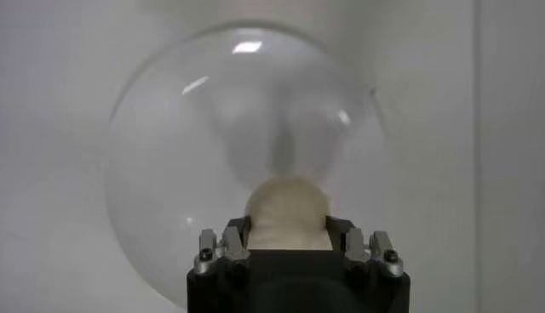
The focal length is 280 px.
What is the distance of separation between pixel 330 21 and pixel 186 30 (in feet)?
0.551

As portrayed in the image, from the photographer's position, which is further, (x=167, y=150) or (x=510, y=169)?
(x=510, y=169)

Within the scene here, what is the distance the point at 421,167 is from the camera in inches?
13.89

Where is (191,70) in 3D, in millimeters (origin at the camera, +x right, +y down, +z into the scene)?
(-88, -91, 288)

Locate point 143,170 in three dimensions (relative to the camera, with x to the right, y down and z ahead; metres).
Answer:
(-0.139, 0.013, 0.292)

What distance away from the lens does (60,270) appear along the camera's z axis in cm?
29.4

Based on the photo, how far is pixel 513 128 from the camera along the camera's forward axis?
1.108 feet

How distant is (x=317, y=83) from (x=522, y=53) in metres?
0.254

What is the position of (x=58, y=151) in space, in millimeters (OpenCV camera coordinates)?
(-231, -6, 293)

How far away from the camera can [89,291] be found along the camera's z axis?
0.298 metres

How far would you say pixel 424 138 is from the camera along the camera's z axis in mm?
352

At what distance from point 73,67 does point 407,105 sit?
0.385 meters

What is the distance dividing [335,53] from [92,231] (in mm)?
340

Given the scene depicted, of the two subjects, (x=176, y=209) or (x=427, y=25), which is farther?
(x=427, y=25)

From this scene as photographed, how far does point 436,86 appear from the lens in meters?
0.354

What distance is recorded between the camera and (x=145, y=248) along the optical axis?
294 millimetres

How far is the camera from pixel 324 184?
13.01 inches

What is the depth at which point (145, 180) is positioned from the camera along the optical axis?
293 mm

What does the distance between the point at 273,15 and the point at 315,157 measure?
0.172m

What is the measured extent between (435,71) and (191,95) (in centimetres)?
30.3

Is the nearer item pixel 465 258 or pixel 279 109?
pixel 279 109
